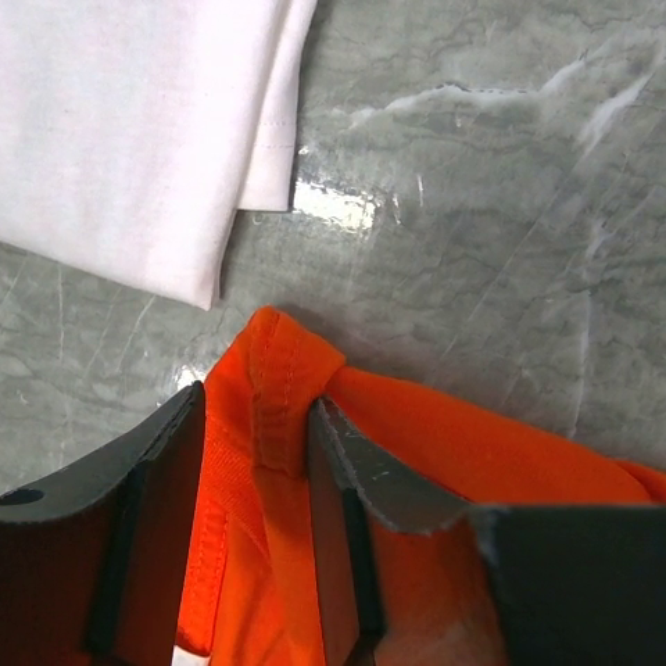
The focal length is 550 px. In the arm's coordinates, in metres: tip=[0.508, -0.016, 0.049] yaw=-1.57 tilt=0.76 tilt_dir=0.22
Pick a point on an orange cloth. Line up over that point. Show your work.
Orange cloth: pixel (247, 613)
Going straight down, the gripper lands at: (254, 400)
Offset right in the image ~ -0.008 m
Offset up in the image ~ -0.083 m
Image right, in the arm's axes = (cos(yaw), sin(yaw)) = (cos(-1.57), sin(-1.57)) = (0.001, -1.000)
Image up, in the arm's axes = (-sin(yaw), cos(yaw)) = (1.000, 0.001)
Move = offset right * image right + offset up * image up = -0.008 * (0.001, -1.000) + (-0.083) * (1.000, 0.001) = (-0.083, 0.008) m
New position = tip + move = (0.508, -0.016) + (-0.083, 0.008) = (0.425, -0.008) m
Distance to move = sqrt((-0.083)**2 + 0.008**2) = 0.083 m
Lined up before moving (within 0.02 m)? 0.083 >= 0.02, so no
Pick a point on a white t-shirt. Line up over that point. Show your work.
White t-shirt: pixel (97, 135)
Going straight down, the gripper lands at: (254, 400)
Offset right in the image ~ -0.050 m
Offset up in the image ~ 0.074 m
Image right, in the arm's axes = (cos(yaw), sin(yaw)) = (cos(-1.57), sin(-1.57)) = (0.001, -1.000)
Image up, in the arm's axes = (-sin(yaw), cos(yaw)) = (1.000, 0.001)
Move = offset right * image right + offset up * image up = -0.050 * (0.001, -1.000) + 0.074 * (1.000, 0.001) = (0.074, 0.050) m
New position = tip + move = (0.508, -0.016) + (0.074, 0.050) = (0.582, 0.034) m
Distance to move = sqrt(0.074**2 + 0.050**2) = 0.089 m
Lined up before moving (within 0.02 m)? 0.089 >= 0.02, so no
